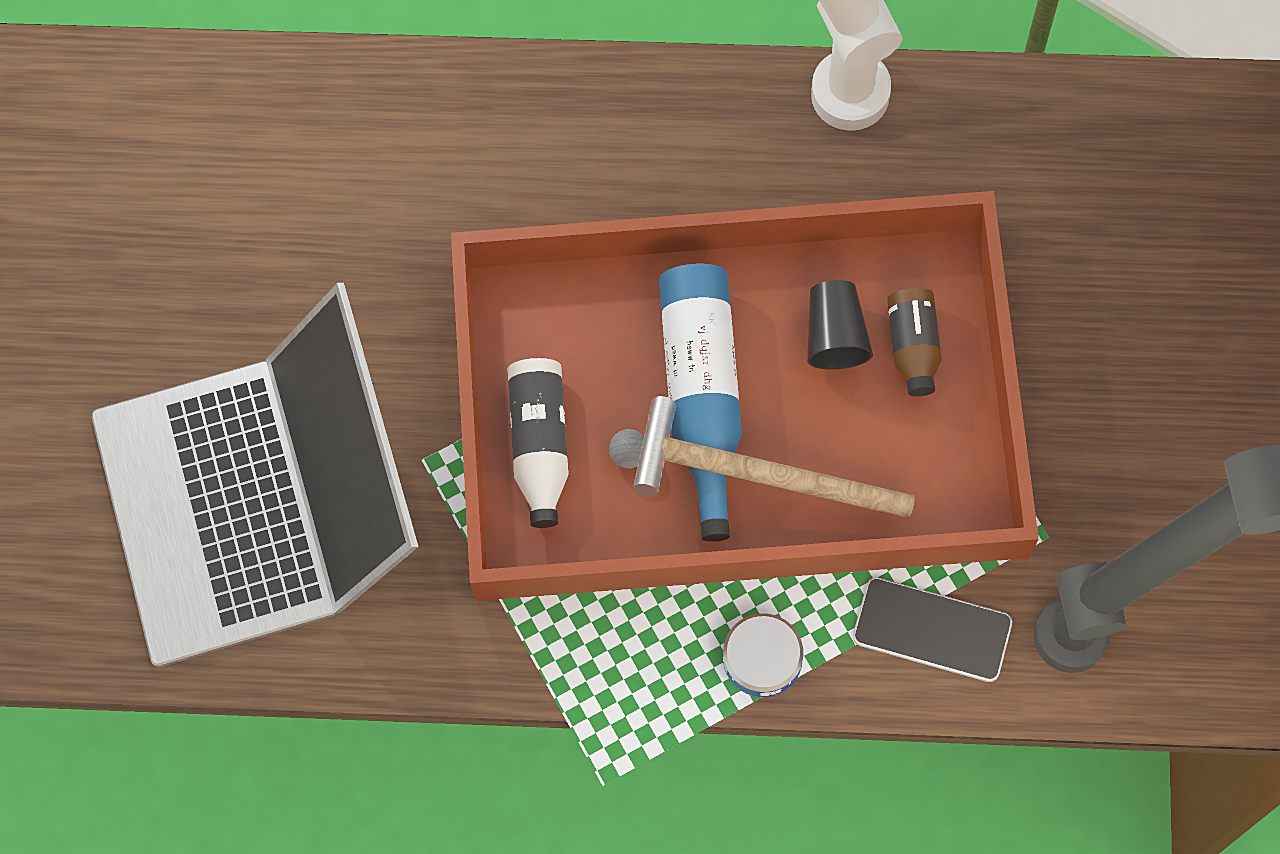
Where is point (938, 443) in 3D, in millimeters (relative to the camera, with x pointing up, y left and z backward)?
(-18, -327, -2768)

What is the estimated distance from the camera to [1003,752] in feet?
11.500

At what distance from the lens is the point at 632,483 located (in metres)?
2.761

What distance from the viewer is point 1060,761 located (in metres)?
3.499

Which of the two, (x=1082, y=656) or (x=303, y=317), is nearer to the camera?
(x=1082, y=656)

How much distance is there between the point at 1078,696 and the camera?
2.678 metres

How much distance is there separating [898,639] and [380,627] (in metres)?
0.556

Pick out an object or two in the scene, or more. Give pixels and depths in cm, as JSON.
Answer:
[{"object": "can", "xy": [763, 655], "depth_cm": 266.4}, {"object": "bottle", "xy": [702, 376], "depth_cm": 271.8}]

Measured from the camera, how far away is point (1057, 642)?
266.1 centimetres

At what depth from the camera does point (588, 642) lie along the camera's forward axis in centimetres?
270.9

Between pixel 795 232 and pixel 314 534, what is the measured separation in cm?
62.8

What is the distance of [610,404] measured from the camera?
2.791 m

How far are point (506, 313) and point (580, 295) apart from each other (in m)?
0.085

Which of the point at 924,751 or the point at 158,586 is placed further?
the point at 924,751

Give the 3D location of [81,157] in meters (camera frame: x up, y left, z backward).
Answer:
(0.310, 0.642, -2.904)

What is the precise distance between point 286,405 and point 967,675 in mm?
795

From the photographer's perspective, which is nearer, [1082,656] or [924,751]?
[1082,656]

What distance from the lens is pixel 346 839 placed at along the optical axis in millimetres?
3488
